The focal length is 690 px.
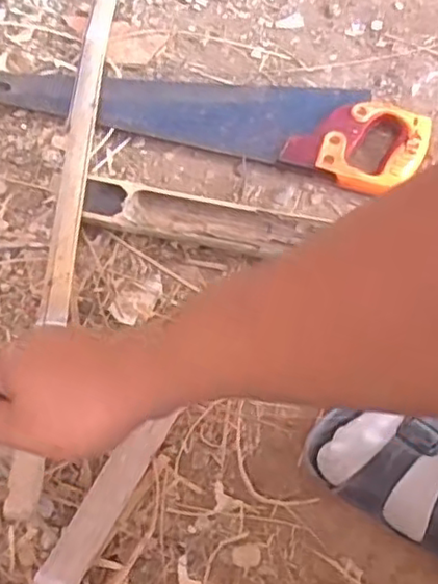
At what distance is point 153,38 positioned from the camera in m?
0.868

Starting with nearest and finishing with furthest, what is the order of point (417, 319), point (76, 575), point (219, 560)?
point (417, 319), point (76, 575), point (219, 560)

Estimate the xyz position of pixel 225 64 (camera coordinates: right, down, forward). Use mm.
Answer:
(8, -292, 873)

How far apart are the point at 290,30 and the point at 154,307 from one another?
0.451 metres

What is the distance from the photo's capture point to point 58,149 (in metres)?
0.774

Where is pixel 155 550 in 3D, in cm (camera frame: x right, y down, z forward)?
(-5.5, 22.3, 59.7)

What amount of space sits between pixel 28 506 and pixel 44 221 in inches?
12.51

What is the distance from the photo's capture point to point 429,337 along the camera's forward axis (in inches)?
10.14

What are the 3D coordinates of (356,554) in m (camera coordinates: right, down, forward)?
(0.122, 0.234, 0.619)

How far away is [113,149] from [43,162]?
3.43 inches

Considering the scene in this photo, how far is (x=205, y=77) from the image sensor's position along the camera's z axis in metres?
0.858

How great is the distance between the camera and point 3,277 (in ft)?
2.316

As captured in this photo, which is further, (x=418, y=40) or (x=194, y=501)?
(x=418, y=40)

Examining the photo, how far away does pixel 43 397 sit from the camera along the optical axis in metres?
0.355

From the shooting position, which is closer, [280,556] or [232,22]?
[280,556]

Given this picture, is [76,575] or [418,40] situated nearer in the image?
[76,575]

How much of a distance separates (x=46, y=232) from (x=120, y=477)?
282mm

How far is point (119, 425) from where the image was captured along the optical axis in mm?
351

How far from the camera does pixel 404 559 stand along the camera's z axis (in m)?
0.619

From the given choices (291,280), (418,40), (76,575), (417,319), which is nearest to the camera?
(417,319)

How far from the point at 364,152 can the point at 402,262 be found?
58.5cm

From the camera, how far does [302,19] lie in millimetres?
911
